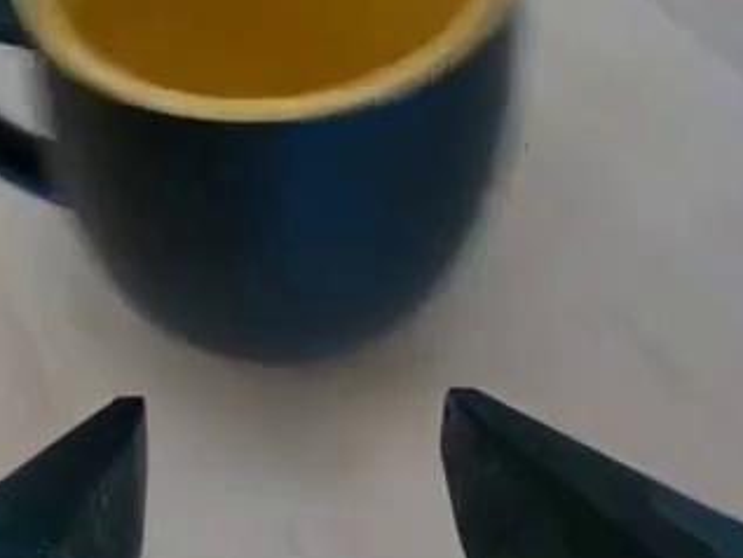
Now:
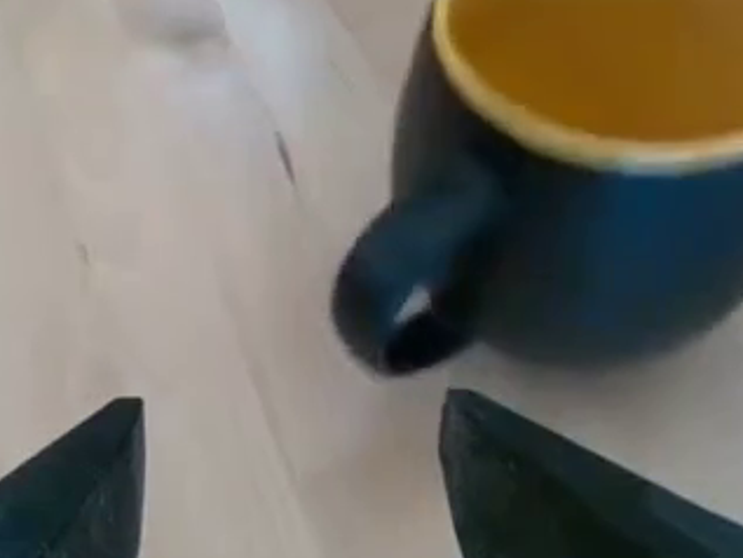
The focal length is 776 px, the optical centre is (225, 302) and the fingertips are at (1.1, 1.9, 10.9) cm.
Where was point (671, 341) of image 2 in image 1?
[395, 316]
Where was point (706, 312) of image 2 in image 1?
[421, 278]
